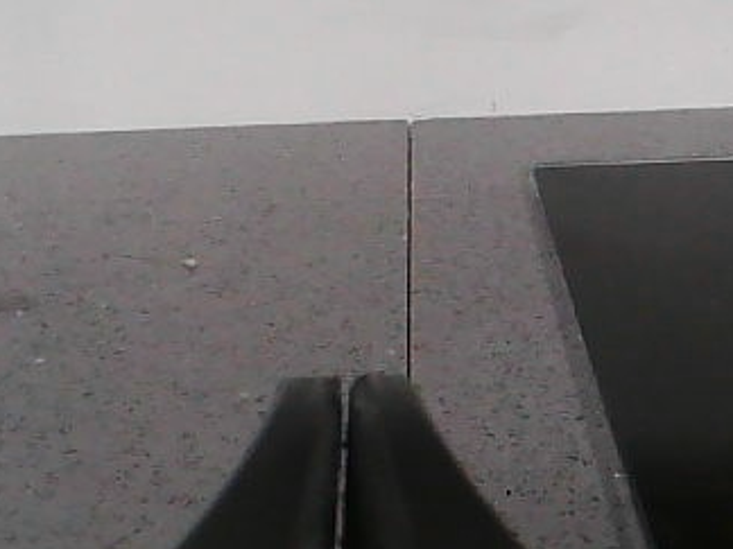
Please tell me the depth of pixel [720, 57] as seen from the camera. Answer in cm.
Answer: 60.3 centimetres.
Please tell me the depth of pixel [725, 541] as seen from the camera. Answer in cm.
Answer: 27.7 centimetres.
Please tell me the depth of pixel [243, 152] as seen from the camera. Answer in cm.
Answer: 58.6 centimetres.
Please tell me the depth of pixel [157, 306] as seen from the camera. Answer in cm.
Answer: 42.3 centimetres.
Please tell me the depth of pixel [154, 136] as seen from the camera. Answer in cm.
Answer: 62.2 centimetres.
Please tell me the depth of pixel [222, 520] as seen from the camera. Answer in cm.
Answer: 8.9 centimetres.
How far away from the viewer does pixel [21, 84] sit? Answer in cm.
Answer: 63.6 centimetres.
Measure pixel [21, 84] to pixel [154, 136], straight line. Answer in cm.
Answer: 8.7 centimetres.
